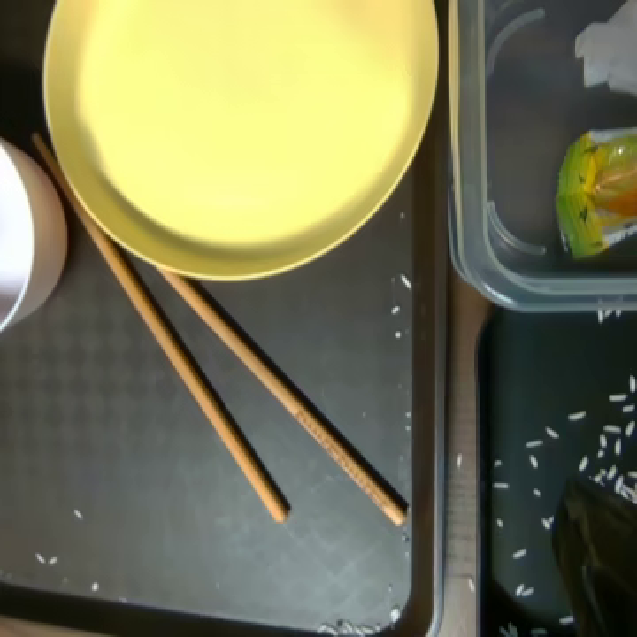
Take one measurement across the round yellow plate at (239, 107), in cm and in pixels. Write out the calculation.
Actual span ~ 17.7 cm
Opposite edges: (53, 139), (420, 139)
Apparent span = 420 - 53 = 367 px
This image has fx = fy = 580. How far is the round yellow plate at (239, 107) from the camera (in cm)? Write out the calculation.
Depth = focal length * actual span / apparent span = 580 * 17.7 / 367 = 28.0 cm
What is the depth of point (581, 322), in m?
0.248
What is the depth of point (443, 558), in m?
0.277
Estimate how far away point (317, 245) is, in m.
0.262
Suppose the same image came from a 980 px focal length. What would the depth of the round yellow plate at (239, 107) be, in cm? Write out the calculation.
Depth = focal length * actual span / apparent span = 980 * 17.7 / 367 = 47.3 cm
